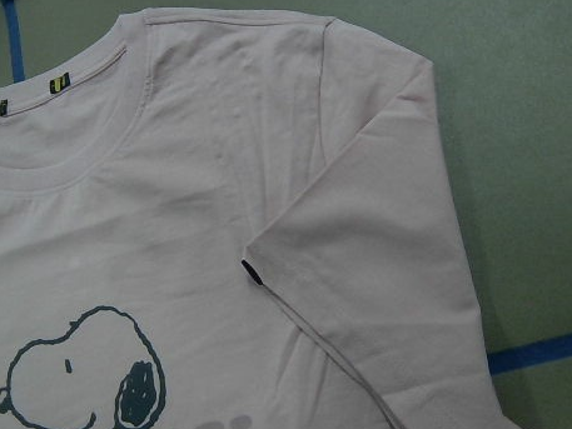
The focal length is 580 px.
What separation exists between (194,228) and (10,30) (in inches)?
9.03

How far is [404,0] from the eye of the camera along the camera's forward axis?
1.118 ft

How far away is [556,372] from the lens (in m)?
0.281

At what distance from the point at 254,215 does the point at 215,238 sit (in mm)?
27

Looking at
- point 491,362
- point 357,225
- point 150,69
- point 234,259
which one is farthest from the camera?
point 150,69

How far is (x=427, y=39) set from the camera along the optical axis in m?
0.332

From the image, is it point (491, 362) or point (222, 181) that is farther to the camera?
point (222, 181)

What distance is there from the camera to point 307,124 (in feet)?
1.115

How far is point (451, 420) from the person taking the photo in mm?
274

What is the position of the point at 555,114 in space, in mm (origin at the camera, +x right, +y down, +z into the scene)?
(138, -52, 304)

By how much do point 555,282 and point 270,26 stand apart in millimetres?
218

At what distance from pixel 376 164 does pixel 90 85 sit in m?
0.209

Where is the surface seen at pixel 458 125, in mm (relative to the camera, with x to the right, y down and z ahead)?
(93, -48, 317)

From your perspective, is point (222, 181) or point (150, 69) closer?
point (222, 181)

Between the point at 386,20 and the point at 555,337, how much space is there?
0.195 meters

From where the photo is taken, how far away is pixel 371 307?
11.93 inches

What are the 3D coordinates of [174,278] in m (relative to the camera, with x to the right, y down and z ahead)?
(-0.067, 0.038, 0.345)

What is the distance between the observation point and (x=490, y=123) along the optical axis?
12.31 inches

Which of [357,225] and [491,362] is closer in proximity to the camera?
[491,362]

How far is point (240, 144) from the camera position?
0.350 m

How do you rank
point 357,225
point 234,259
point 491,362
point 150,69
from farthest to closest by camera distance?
1. point 150,69
2. point 234,259
3. point 357,225
4. point 491,362

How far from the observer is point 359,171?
1.049 ft

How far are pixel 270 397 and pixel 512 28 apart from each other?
9.42 inches
